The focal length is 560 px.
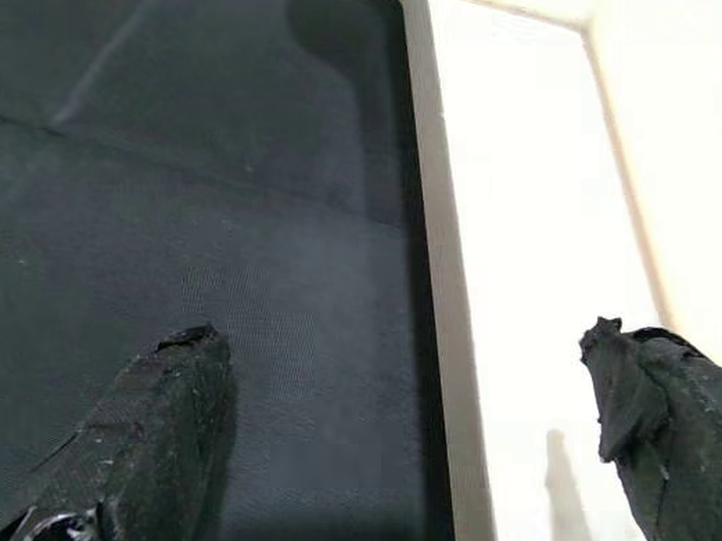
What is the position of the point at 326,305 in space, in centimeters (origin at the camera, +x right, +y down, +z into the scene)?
(-0.8, 0.9, 13.9)

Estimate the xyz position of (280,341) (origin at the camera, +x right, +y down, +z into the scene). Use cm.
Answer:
(-1.9, 1.7, 13.2)

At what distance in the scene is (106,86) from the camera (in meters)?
0.158

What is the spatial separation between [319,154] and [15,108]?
8.2cm

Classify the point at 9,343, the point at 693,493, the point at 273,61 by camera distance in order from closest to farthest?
the point at 693,493
the point at 9,343
the point at 273,61

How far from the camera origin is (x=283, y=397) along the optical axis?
12.7 cm

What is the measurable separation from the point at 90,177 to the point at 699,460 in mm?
142

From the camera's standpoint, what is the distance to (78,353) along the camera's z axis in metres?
0.124

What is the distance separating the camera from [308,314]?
0.137 meters

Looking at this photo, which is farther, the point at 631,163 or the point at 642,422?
the point at 631,163

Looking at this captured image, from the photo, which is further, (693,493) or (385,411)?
(385,411)

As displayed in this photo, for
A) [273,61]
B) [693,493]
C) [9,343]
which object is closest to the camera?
[693,493]

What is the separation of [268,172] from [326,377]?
0.187ft

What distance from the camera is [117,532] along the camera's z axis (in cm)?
6.2

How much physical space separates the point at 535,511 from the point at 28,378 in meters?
0.110

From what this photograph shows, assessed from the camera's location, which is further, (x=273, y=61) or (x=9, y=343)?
(x=273, y=61)

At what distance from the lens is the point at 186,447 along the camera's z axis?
8.0cm

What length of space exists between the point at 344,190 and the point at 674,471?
0.104 m

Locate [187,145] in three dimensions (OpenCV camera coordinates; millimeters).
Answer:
(-46, -33, 151)

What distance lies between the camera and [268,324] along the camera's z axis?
133 millimetres

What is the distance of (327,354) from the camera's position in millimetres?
134

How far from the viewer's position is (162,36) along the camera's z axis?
0.557 ft
